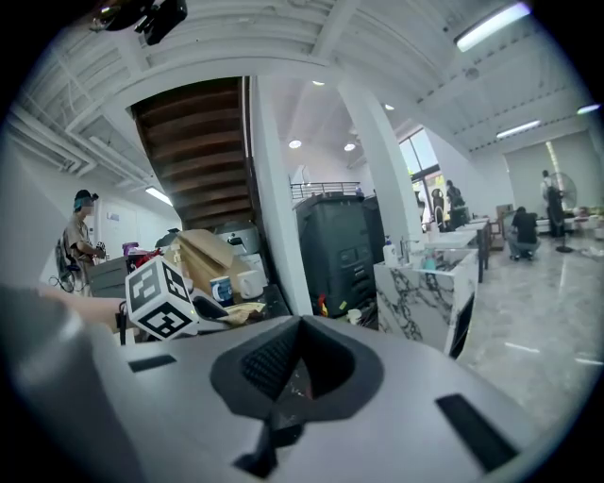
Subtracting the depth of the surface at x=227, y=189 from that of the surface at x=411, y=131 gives seven feet.
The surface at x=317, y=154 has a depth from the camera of sixteen feet.
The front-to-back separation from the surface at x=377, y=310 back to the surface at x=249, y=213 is four feet.
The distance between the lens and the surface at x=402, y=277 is two feet.
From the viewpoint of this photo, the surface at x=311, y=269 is four feet away.
